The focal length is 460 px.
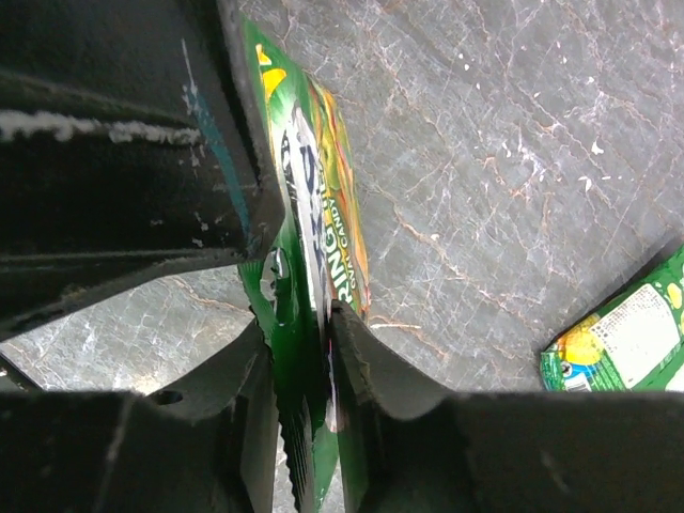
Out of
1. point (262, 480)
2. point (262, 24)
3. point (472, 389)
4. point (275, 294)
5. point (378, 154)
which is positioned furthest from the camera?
point (472, 389)

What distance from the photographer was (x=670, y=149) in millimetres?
358

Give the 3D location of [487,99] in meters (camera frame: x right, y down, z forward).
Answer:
(0.089, -0.096, 0.290)

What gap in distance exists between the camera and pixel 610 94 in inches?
12.96

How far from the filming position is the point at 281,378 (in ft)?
0.353

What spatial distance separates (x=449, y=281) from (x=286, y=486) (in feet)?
0.515

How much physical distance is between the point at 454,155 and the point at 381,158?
0.050m

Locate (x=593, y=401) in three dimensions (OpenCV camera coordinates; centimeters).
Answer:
(1.9, 1.1, 3.5)

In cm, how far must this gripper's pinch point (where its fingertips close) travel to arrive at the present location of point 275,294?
4.5

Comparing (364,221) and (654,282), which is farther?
(654,282)

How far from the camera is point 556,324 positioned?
33.3 centimetres

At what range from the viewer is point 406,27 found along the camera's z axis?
0.865ft

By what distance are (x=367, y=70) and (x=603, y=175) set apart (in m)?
0.192

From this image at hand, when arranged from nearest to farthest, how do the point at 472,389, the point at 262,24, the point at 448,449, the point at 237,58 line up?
the point at 448,449, the point at 237,58, the point at 262,24, the point at 472,389

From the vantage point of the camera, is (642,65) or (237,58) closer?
(237,58)

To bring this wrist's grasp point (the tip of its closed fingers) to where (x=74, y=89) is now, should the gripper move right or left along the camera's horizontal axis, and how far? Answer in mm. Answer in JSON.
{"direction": "left", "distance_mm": 17}

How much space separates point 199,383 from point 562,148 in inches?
12.13

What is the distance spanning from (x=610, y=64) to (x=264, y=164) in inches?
13.26

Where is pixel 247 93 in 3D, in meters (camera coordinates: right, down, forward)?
(-0.014, -0.024, 0.066)

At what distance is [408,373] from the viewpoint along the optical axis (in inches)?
3.50

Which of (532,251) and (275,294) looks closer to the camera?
(275,294)

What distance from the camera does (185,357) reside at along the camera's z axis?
9.25 inches

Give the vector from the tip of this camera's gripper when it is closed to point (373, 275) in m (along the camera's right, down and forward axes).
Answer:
(0.029, -0.006, 0.124)

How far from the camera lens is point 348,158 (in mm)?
257

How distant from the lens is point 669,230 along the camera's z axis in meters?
0.367

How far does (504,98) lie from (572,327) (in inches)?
6.58

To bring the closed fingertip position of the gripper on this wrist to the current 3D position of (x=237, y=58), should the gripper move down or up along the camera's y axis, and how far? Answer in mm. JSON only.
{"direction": "up", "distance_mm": 44}
